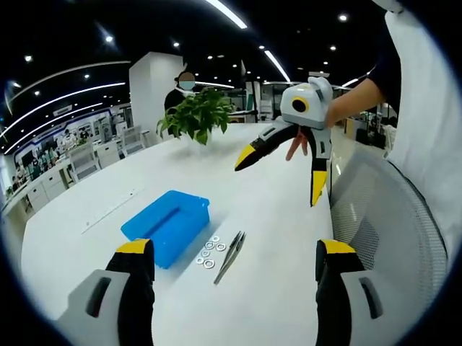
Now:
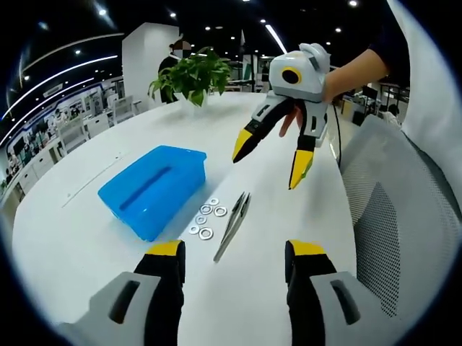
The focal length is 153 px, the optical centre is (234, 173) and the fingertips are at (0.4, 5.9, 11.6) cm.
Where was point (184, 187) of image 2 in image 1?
[192, 226]
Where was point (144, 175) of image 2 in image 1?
[159, 215]
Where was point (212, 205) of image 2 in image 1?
[214, 241]
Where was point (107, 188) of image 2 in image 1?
[128, 225]
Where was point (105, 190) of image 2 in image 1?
[126, 227]
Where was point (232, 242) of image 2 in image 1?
[229, 269]
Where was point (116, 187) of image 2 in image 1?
[136, 224]
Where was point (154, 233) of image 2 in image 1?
[168, 263]
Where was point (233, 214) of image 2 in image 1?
[230, 249]
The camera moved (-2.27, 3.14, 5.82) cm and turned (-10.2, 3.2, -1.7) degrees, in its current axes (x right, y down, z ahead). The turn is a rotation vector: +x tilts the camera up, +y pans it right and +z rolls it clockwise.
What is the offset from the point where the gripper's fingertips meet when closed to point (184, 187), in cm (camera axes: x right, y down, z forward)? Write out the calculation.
Same point in image 1: (192, 226)
Lens distortion: too large to triangulate
Depth by eye ~ 21.7 cm
Right of the camera ~ -7.4 cm
Down from the camera ~ 2.0 cm
From the fingertips = (right, down, depth) - fingertips = (-7.4, 2.0, 21.7) - (0.4, 5.9, 11.6) = (-7.8, -3.9, 10.1) cm
Would closing now pinch that exact spot? no
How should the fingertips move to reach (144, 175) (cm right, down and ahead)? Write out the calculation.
Same point in image 1: (159, 215)
Lens distortion: too large to triangulate
Depth by eye ~ 25.6 cm
Right of the camera ~ -17.1 cm
Down from the camera ~ 0.4 cm
From the fingertips = (right, down, depth) - fingertips = (-17.1, 0.4, 25.6) - (0.4, 5.9, 11.6) = (-17.5, -5.5, 14.0) cm
Would closing now pinch that exact spot? no
